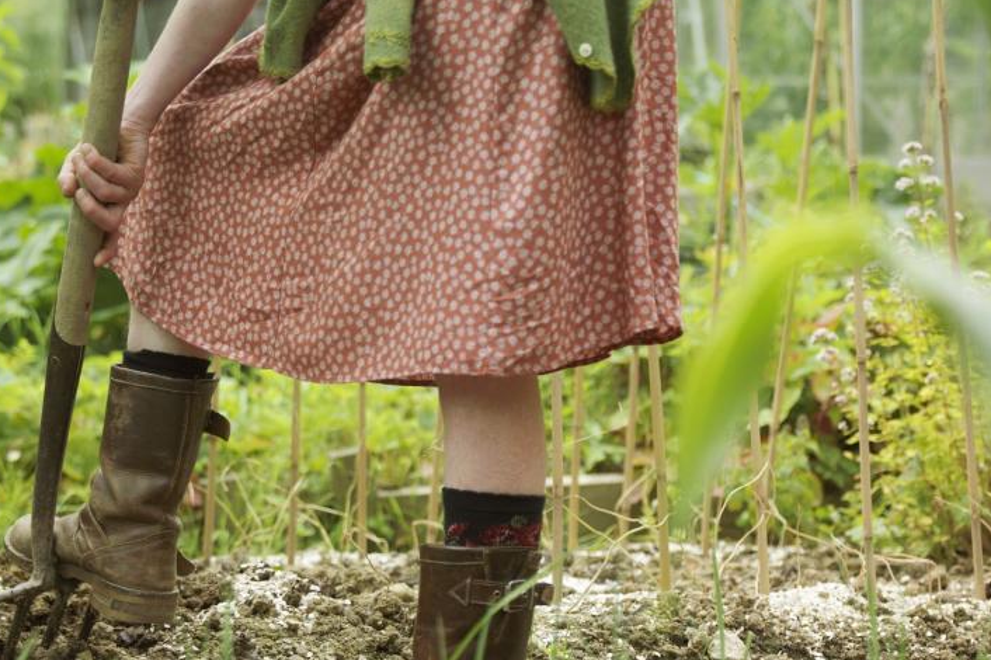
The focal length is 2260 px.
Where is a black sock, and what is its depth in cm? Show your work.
Pixel: (491, 518)
Endpoints: (445, 514), (542, 523)
Span in pixels = √((542 − 445)² + (523 − 514)²) = 97 px
Actual span ≈ 11.5 cm
Distance = focal length × actual span / span in pixels = 2260 × 11.5 / 97 = 267.9 cm
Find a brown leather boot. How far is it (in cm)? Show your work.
Pixel: (135, 499)
Endpoints: (98, 614), (171, 378)
Span in pixels = √((171 − 98)² + (614 − 378)²) = 247 px
Actual span ≈ 31.5 cm
Distance = focal length × actual span / span in pixels = 2260 × 31.5 / 247 = 288.2 cm
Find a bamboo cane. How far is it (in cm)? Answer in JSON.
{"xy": [806, 165], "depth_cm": 328.4}
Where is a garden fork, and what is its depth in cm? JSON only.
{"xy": [69, 312], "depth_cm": 290.4}
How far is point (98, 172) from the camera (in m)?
2.828
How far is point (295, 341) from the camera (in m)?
2.769
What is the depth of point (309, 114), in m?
2.741
